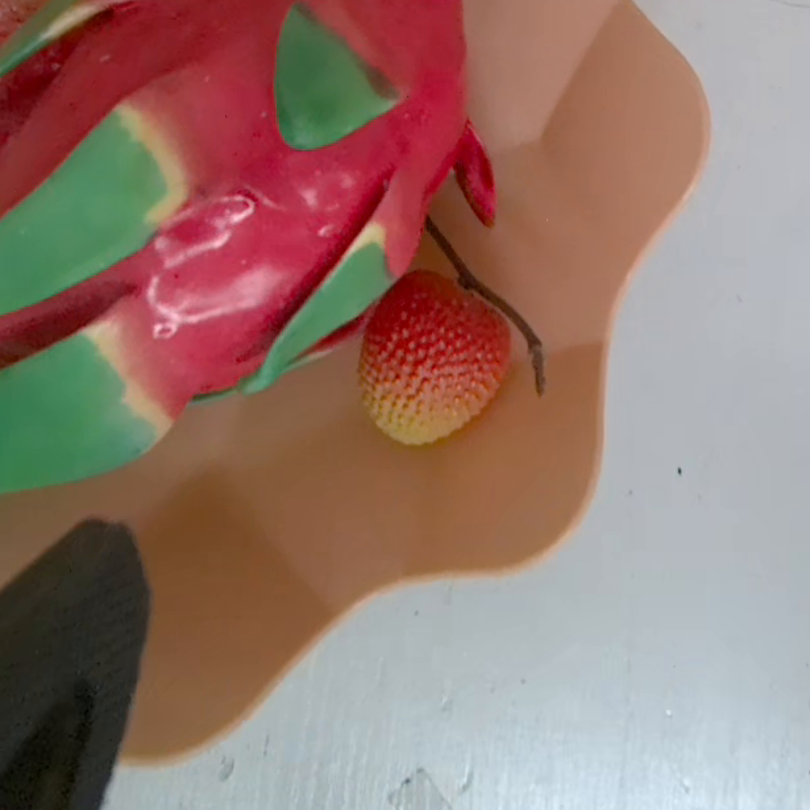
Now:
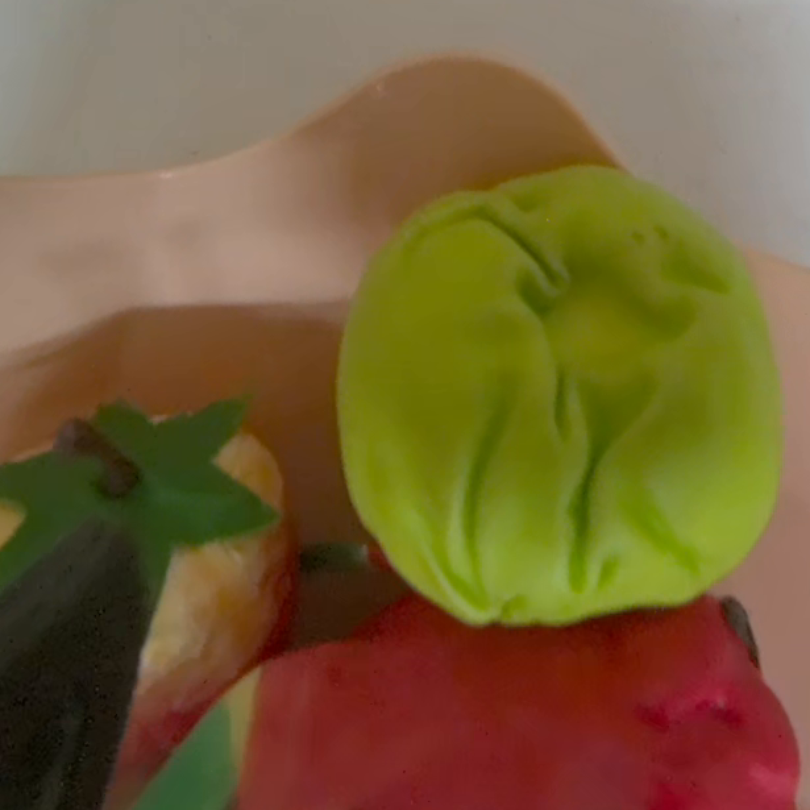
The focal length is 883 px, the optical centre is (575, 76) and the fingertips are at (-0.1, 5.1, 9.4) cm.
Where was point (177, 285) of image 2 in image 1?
out of view
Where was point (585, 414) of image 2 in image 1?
out of view
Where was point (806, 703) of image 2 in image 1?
[503, 57]
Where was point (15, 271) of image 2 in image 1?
out of view
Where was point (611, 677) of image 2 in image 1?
out of view
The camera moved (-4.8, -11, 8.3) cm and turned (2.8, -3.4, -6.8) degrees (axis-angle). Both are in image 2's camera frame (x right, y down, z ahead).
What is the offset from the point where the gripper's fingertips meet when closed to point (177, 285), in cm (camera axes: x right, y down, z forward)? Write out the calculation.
Same point in image 1: out of view, so can't triangulate
Estimated depth ≈ 16.3 cm
Right of the camera ≈ -7.4 cm
Down from the camera ≈ 3.6 cm
Offset = (right, down, depth) − fingertips = (-7.4, 3.6, 16.3) − (-0.1, 5.1, 9.4) = (-7.3, -1.5, 6.9) cm
Would the fingertips close on that exact spot? no
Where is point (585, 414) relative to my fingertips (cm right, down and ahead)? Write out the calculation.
Same point in image 1: out of view, so can't triangulate
Estimated depth ≈ 11.5 cm
Right of the camera ≈ 0.1 cm
Down from the camera ≈ 4.1 cm
Offset = (right, down, depth) − fingertips = (0.1, 4.1, 11.5) − (-0.1, 5.1, 9.4) = (0.2, -1.0, 2.1) cm
Would the fingertips close on that exact spot? no
